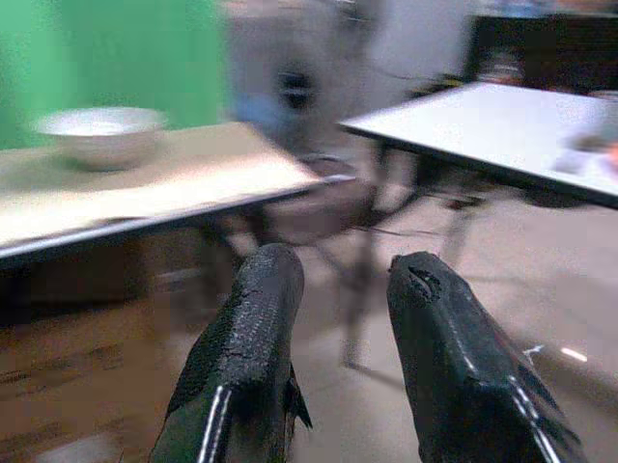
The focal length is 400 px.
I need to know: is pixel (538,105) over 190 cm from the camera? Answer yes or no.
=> No.
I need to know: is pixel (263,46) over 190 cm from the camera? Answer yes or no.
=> No.
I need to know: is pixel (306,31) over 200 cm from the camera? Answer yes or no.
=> No.
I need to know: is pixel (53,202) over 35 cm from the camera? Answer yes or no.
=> Yes.
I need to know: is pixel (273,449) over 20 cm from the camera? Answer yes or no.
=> No.
